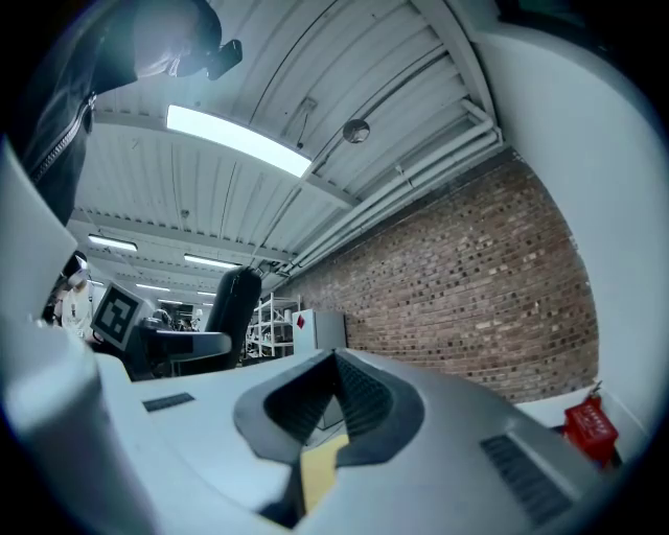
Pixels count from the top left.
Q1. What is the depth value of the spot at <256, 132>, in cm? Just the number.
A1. 84

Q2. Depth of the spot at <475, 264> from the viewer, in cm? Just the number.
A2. 113

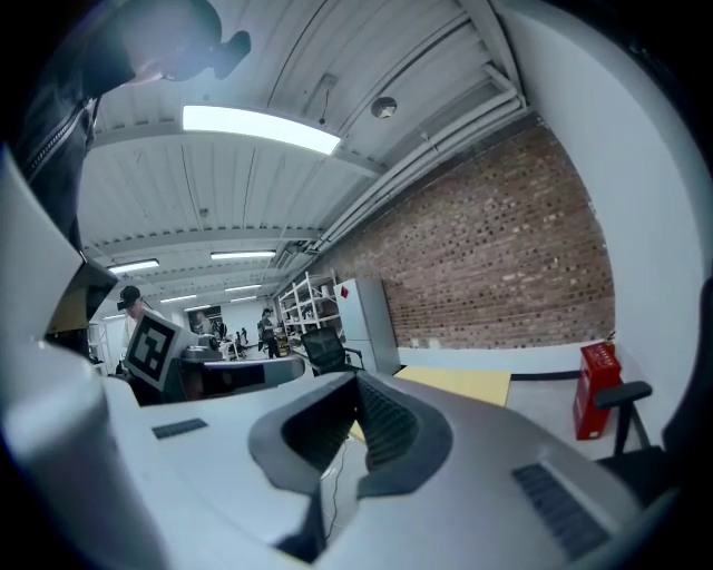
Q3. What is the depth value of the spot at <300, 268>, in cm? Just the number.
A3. 463

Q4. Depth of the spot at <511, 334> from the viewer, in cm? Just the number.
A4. 132

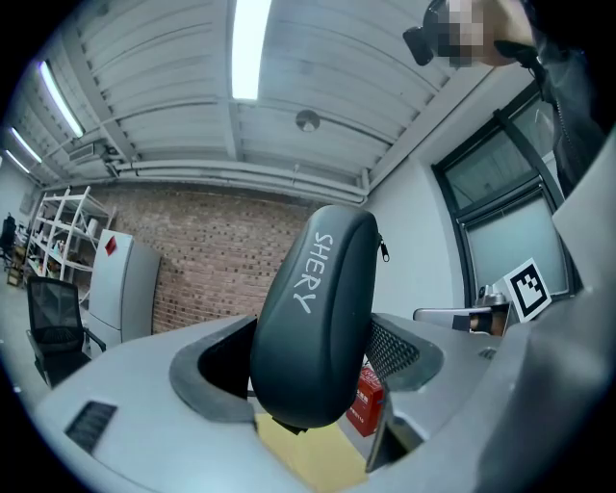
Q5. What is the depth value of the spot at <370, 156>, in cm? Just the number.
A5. 163

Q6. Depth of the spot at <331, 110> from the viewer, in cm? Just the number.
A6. 112

